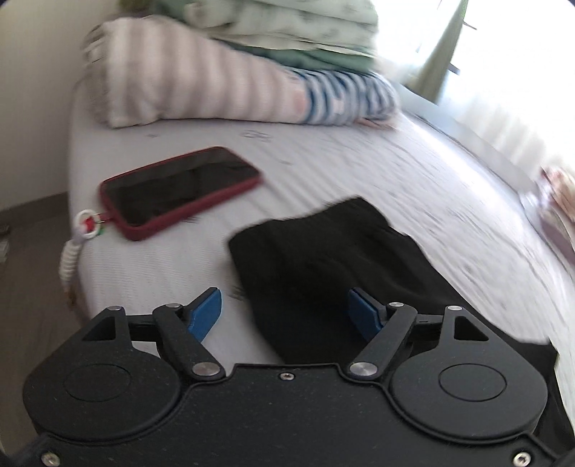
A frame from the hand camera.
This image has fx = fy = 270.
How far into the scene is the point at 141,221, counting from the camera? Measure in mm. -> 189 millimeters.
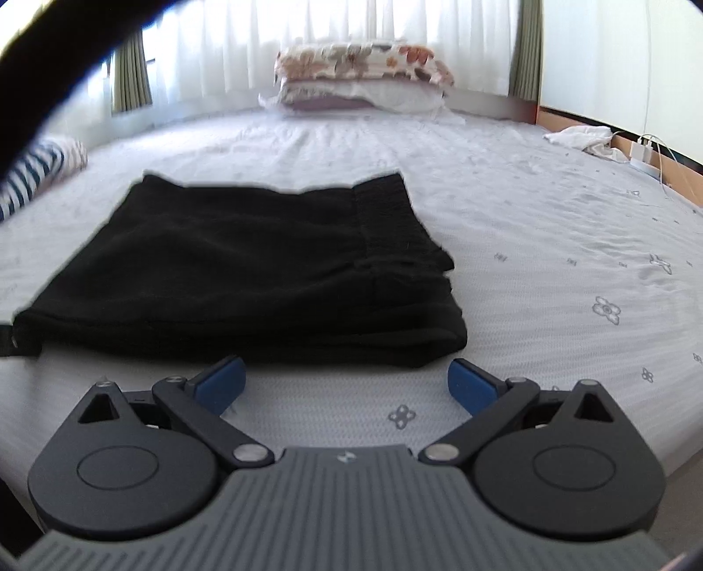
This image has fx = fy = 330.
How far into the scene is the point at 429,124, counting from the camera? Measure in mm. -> 1016 millimeters.
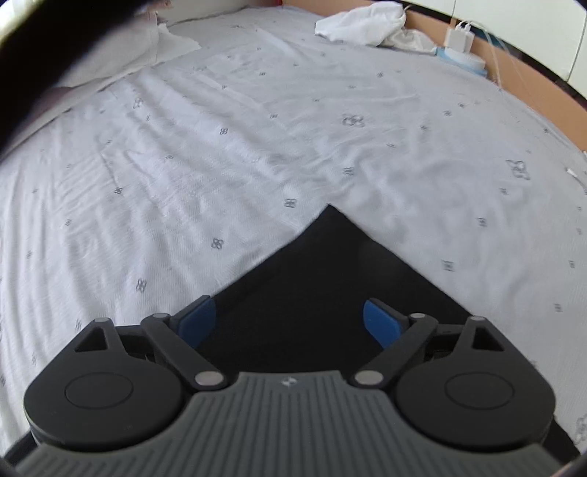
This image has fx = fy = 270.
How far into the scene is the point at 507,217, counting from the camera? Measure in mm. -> 254 millimeters.
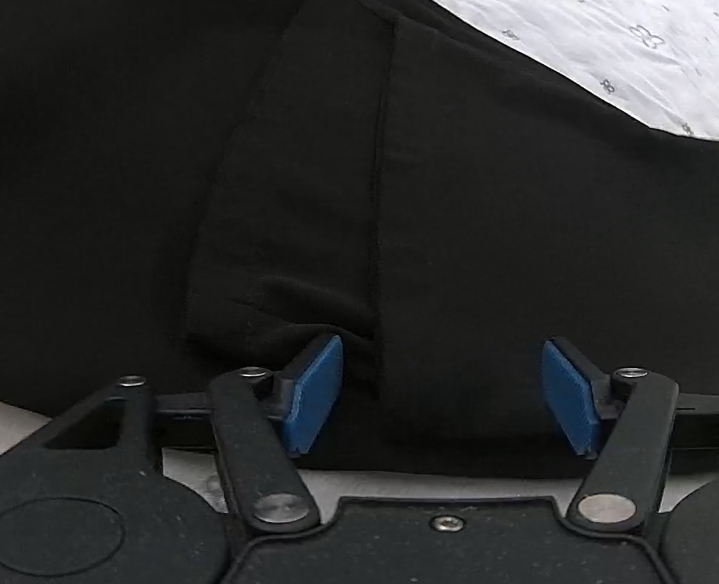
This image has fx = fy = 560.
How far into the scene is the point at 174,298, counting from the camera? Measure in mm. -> 157 millimeters.
